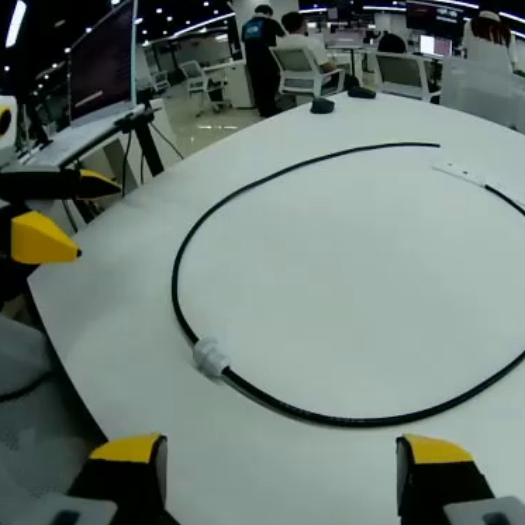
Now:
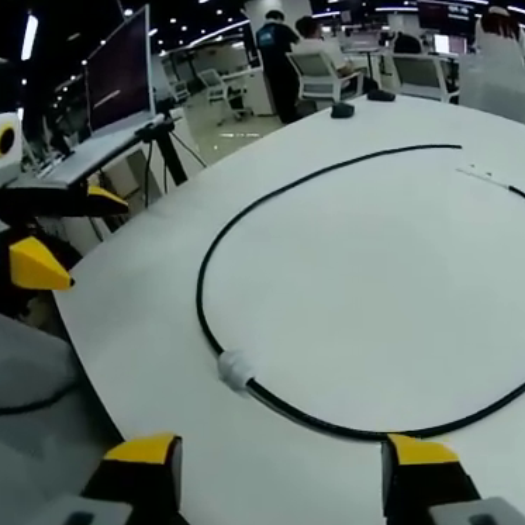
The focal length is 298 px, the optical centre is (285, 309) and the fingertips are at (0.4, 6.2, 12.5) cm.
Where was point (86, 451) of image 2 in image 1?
[64, 440]
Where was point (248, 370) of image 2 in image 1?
[223, 359]
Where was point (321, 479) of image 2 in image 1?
[299, 466]
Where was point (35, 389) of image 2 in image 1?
[12, 378]
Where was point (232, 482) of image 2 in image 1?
[212, 470]
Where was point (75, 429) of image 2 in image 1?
[51, 417]
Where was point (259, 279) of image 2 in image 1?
[234, 269]
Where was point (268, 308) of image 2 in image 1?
[242, 298]
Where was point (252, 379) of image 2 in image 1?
[227, 368]
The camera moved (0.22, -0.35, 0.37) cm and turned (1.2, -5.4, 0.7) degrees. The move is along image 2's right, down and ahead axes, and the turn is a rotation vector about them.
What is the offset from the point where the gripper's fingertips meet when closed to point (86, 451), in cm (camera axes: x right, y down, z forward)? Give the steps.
Match in image 1: (64, 440)
Lens distortion: too large to triangulate
Depth by eye ≈ 20.3 cm
Right of the camera ≈ -18.0 cm
Down from the camera ≈ 12.8 cm
Offset = (right, down, depth) - fingertips = (-18.0, 12.8, 20.3) - (0.4, 6.2, 12.5) = (-18.4, 6.6, 7.8) cm
Between the fingers? no
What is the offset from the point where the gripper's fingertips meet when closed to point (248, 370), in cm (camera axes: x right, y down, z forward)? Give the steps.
Match in image 1: (223, 359)
Lens distortion: small
Without the rotation = (223, 359) rotated by (-1.2, 5.4, -0.7) degrees = (252, 365)
Shift in y = 365 - 370 = -5 px, too small to triangulate
Depth by eye ≈ 23.2 cm
Right of the camera ≈ -2.9 cm
Down from the camera ≈ 4.9 cm
Offset = (right, down, depth) - fingertips = (-2.9, 4.9, 23.2) - (0.4, 6.2, 12.5) = (-3.3, -1.3, 10.7) cm
Between the fingers? no
